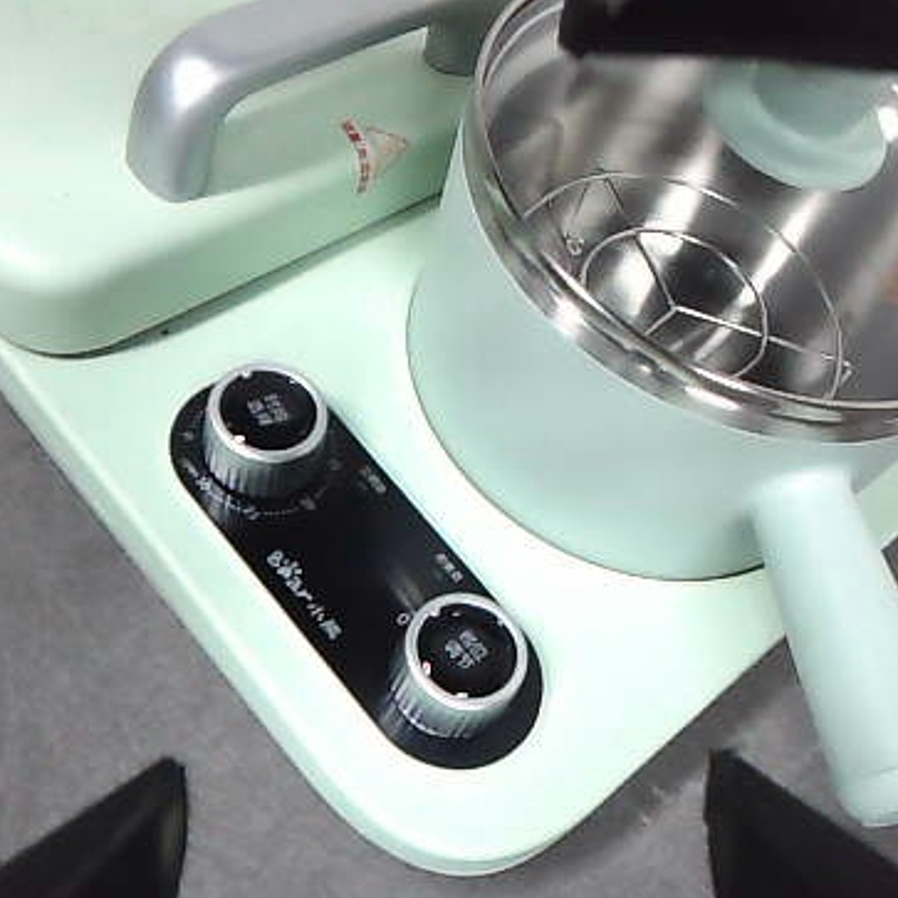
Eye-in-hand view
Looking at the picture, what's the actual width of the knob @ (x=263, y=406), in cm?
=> 3.2cm
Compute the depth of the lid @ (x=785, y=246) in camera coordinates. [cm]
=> 34.2cm
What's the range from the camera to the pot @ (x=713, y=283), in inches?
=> 13.8in
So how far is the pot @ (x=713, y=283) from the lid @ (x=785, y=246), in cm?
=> 2.3cm
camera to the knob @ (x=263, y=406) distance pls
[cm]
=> 30.5cm
